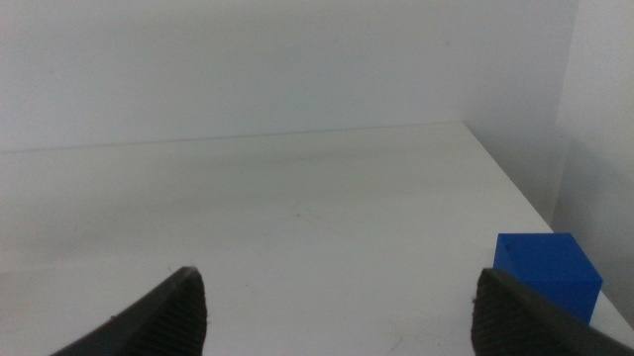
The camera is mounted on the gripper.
**Question:** is the surface at x=294, y=217 behind the surface at x=552, y=271 depth-wise
**Answer:** yes

**Question:** Now find how far the surface at x=170, y=171 is from the surface at x=294, y=217. (in mm)
**Answer:** It comes to 204 millimeters.

**Question:** Check which of the surface at x=536, y=191 and the surface at x=46, y=242 is farther from the camera.
**Answer:** The surface at x=536, y=191 is more distant.

**Question:** Work out how far the surface at x=225, y=119 is from the camera's viewpoint. (in mm)
**Answer:** 641 millimeters.

**Question:** So how far away from us is the surface at x=420, y=247 in this picture? (in mm)
**Answer:** Looks like 402 millimeters.

**Question:** Could you estimate how far the surface at x=170, y=171 is from the camera? (in mm)
**Answer:** About 572 millimeters from the camera.

**Question:** Not the pixel distance, the real one: how far is the surface at x=420, y=247 from the surface at x=225, y=119? (in mm)
**Answer:** It's about 358 millimeters.

